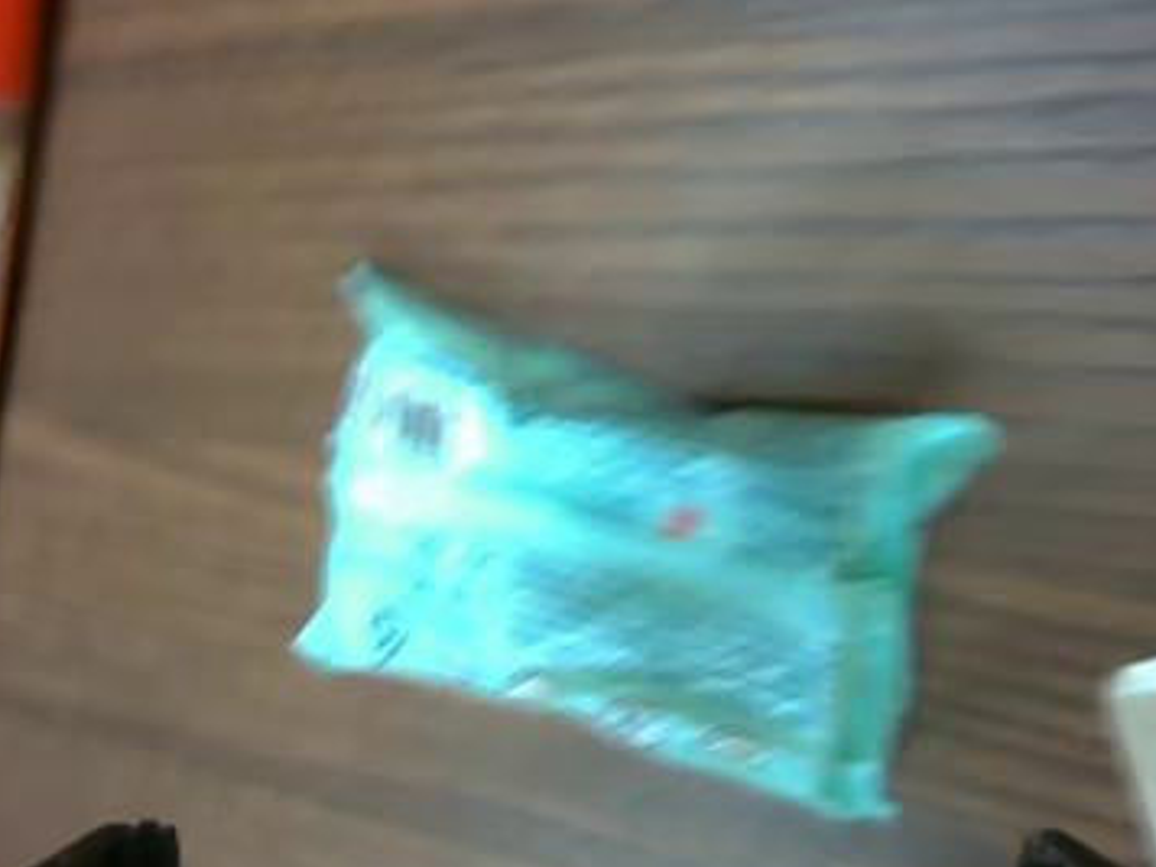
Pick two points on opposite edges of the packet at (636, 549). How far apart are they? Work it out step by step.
Actual size ≈ 11.2 cm
Endpoints: (329, 474), (906, 616)
Apparent size = √((906 − 329)² + (616 − 474)²) = 594 px
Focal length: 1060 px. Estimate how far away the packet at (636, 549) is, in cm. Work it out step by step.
Distance = focal length × actual size / apparent size = 1060 × 11.2 / 594 = 20.0 cm
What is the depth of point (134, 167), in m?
0.229
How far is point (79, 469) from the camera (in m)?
0.249
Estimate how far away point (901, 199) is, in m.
0.190
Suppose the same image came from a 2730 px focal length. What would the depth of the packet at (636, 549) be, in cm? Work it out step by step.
Distance = focal length × actual size / apparent size = 2730 × 11.2 / 594 = 51.5 cm
